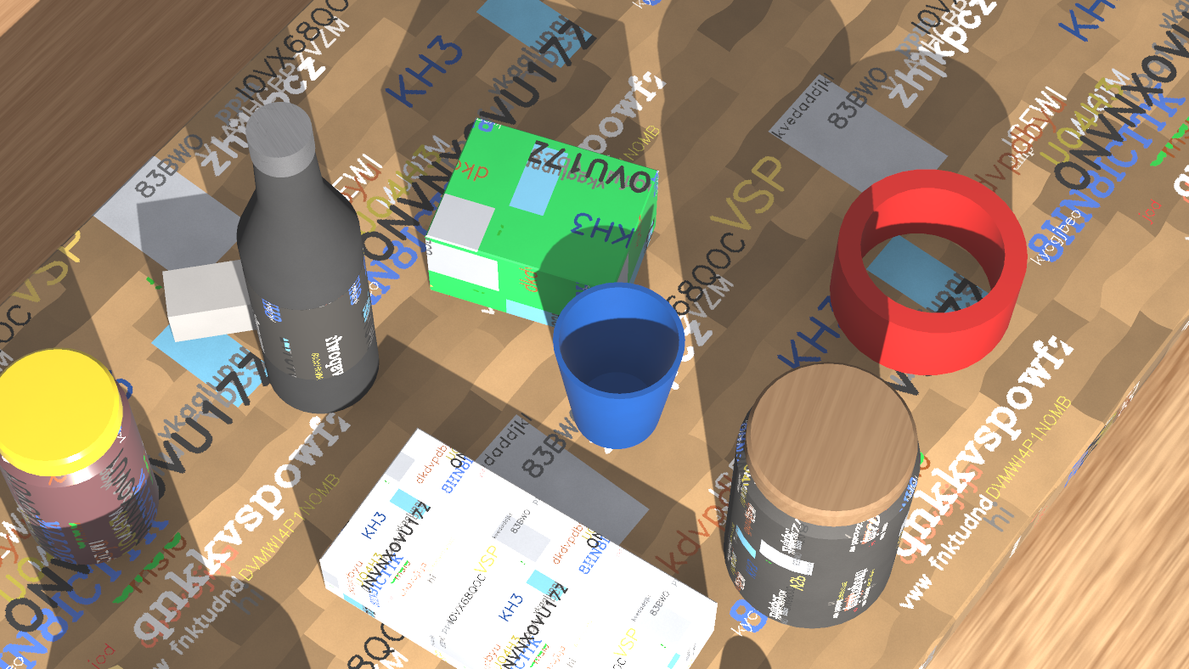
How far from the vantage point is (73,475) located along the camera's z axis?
1.199 meters

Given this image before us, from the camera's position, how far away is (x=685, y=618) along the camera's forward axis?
1.236 meters

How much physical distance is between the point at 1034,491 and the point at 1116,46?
0.289 meters

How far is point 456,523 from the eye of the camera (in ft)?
4.131

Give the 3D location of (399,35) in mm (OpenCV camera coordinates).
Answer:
(-112, -172, 1444)

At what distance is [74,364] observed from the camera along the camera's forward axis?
1208 mm

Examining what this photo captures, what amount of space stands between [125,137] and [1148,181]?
0.729 meters

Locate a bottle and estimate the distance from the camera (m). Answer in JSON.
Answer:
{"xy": [305, 270], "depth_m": 1.202}

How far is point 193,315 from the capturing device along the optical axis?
1.328m

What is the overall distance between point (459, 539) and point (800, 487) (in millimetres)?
190

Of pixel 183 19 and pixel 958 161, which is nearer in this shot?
pixel 958 161

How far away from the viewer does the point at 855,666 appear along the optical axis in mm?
1267

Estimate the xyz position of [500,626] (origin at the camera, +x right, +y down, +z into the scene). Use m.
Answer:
(-0.046, 0.143, 1.234)

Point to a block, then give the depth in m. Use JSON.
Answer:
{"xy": [207, 300], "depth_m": 1.330}

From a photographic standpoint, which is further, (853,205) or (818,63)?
(818,63)

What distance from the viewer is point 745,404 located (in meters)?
1.335

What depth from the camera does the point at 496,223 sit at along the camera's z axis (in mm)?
1318

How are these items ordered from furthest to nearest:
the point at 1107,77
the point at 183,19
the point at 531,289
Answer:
the point at 183,19, the point at 1107,77, the point at 531,289

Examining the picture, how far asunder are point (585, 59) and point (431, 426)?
0.808 feet
